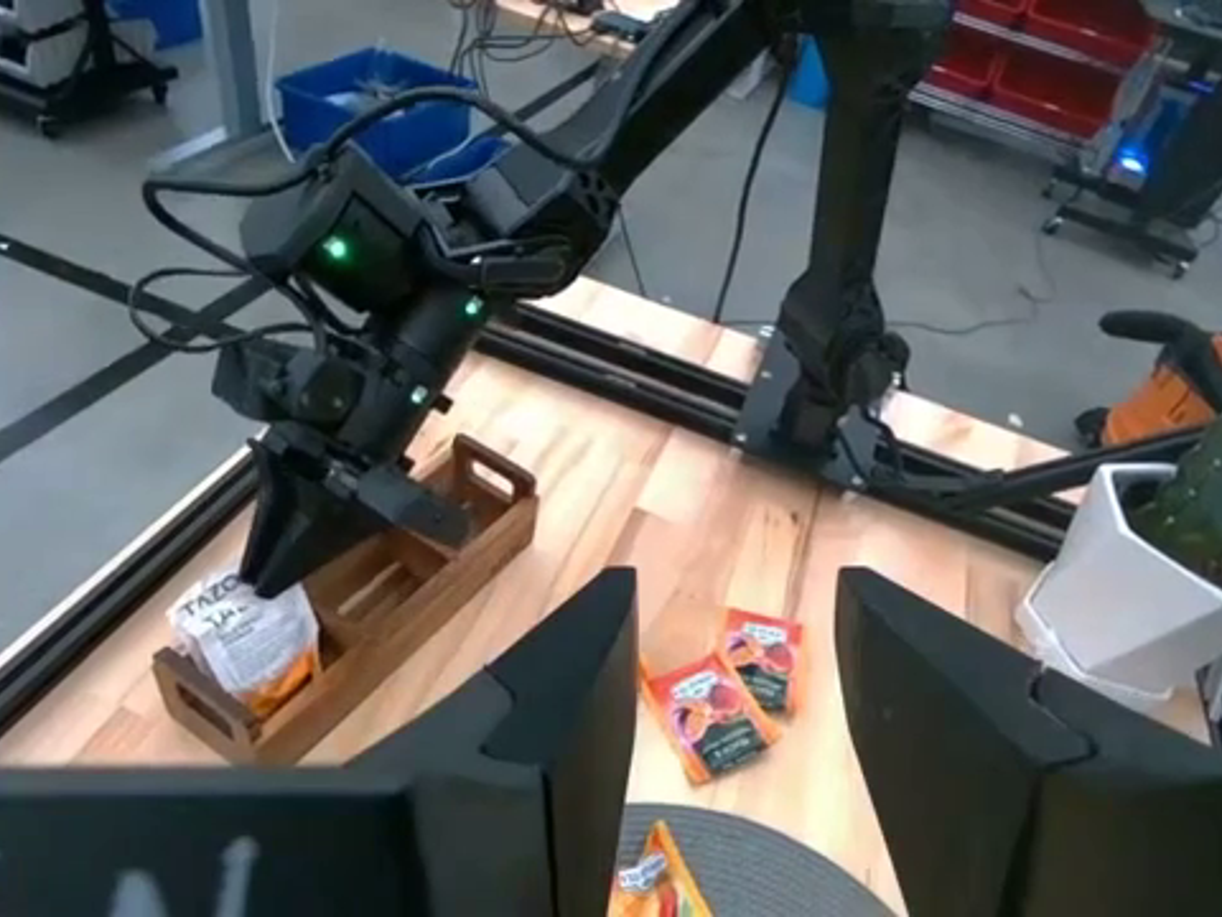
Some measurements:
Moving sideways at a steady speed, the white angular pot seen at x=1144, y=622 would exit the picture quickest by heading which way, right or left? right
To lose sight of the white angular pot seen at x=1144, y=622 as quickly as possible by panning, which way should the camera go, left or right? left
